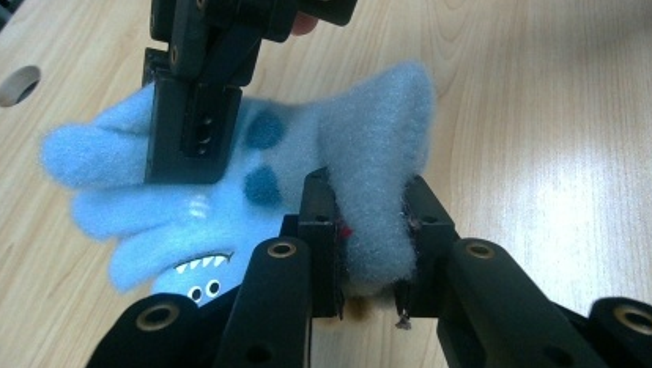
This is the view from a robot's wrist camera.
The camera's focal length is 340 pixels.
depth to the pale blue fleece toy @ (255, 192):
10.0 centimetres.
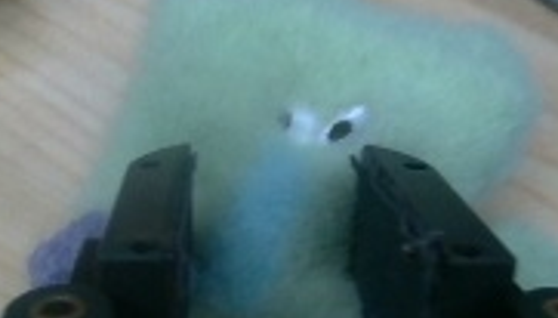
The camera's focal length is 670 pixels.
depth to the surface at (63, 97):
13.5 centimetres.
